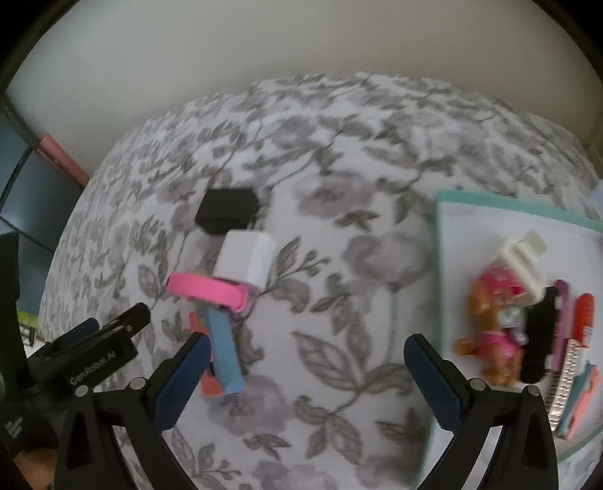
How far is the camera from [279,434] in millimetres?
129

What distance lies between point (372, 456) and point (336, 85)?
1.476 feet

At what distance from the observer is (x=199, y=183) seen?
26.9cm

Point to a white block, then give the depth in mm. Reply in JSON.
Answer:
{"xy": [246, 260], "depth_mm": 171}

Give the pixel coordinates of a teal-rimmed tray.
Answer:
(442, 265)

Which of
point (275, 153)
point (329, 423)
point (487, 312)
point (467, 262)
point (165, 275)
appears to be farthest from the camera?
point (275, 153)

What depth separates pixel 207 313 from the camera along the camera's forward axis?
14.9cm

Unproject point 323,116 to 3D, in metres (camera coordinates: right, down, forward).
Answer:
(0.028, -0.167, 0.268)

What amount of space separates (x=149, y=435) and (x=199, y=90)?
0.634 m

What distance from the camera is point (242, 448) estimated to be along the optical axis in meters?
0.127

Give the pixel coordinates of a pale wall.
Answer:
(263,56)

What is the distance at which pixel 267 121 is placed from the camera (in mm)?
295

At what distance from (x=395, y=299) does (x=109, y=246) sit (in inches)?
15.85

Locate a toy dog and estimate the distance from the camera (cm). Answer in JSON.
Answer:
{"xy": [494, 332], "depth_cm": 10.1}

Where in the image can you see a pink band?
(207, 293)

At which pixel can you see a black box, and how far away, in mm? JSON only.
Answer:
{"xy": [227, 211], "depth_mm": 198}

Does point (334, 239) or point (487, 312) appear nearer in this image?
point (487, 312)

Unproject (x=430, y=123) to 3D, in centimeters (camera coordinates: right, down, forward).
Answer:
(15.4, -15.2, 22.5)

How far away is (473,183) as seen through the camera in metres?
0.179

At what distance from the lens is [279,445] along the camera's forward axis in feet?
0.408

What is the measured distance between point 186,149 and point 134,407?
0.380 m

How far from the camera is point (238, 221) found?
0.641 feet

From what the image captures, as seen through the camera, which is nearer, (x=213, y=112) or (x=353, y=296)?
(x=353, y=296)
